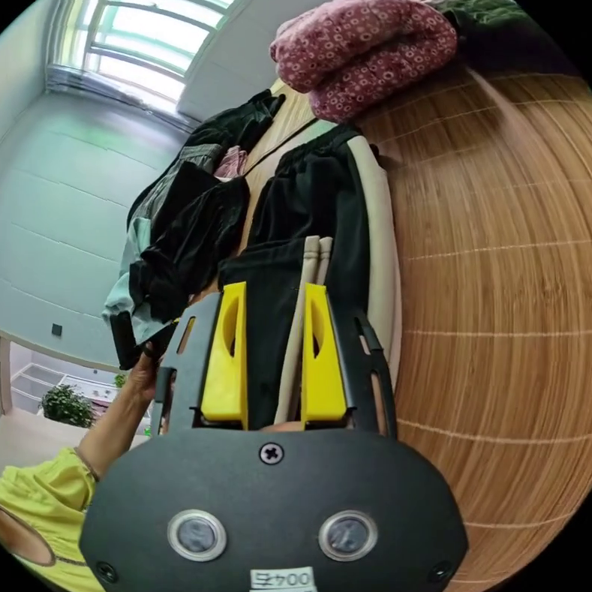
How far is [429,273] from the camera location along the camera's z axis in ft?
0.43

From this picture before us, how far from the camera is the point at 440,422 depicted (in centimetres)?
9.8

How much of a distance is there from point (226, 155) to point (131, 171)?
1.66 meters

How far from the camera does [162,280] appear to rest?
478 millimetres

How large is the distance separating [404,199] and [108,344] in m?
2.00

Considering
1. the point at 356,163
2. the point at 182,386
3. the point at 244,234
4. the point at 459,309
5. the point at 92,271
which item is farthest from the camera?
the point at 92,271

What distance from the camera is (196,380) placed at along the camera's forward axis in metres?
0.07

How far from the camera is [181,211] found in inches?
17.95

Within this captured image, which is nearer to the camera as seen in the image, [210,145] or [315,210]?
[315,210]

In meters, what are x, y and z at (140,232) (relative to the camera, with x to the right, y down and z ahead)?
(-0.496, -0.207, 0.538)

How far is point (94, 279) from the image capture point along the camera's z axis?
116.4cm

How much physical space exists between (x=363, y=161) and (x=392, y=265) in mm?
83

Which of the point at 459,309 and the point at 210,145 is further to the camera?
the point at 210,145

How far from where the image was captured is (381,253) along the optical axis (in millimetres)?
123

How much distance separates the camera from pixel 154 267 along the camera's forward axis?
1.567ft

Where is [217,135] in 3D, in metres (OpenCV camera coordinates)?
(-0.227, -0.494, 0.500)

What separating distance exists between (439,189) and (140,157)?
2.30 m

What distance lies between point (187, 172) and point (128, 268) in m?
0.39

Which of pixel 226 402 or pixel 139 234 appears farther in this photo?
pixel 139 234

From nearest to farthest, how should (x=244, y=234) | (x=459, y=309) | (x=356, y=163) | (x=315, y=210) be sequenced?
(x=459, y=309), (x=356, y=163), (x=315, y=210), (x=244, y=234)

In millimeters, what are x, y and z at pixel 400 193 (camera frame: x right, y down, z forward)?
(96, -91, 165)

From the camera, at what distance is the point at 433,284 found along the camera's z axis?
0.13m

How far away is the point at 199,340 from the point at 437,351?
0.446 ft
